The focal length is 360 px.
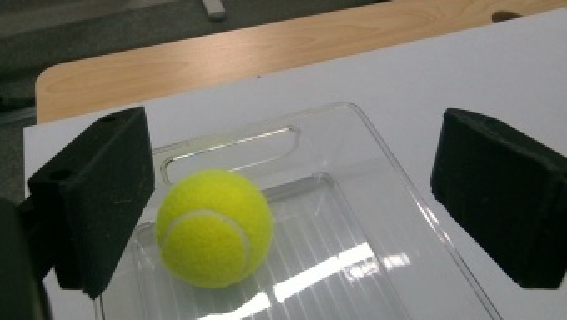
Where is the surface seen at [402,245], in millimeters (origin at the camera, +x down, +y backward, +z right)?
(59, -252, 82)

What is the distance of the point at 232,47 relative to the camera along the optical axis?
0.394m

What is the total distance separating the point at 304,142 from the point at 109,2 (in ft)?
5.157

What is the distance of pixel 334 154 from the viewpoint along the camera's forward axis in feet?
0.957

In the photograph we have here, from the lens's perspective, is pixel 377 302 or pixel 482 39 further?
pixel 482 39

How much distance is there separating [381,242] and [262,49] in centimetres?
24.6

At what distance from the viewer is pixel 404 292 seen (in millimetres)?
233

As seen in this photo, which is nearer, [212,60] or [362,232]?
[362,232]

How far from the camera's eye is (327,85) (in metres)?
0.338

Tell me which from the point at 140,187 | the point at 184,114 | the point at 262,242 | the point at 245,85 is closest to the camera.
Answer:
the point at 140,187

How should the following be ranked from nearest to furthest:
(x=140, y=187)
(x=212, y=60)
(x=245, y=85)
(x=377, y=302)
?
1. (x=140, y=187)
2. (x=377, y=302)
3. (x=245, y=85)
4. (x=212, y=60)

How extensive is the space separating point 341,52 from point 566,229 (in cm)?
35.8

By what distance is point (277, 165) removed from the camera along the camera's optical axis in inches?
11.02

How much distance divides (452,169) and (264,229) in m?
0.119

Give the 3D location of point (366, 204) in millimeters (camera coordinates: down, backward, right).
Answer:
(32, -268, 60)

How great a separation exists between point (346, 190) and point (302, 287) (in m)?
0.080

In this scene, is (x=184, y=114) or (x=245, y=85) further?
(x=245, y=85)

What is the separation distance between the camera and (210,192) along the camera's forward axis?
7.26 inches

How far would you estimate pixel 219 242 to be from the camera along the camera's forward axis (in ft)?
0.582

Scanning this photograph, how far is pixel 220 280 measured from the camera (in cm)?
18.8

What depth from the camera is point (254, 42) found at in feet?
1.313

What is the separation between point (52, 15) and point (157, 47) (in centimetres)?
138.8

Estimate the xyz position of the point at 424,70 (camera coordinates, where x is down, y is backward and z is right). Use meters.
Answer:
(-0.088, -0.361, 0.138)
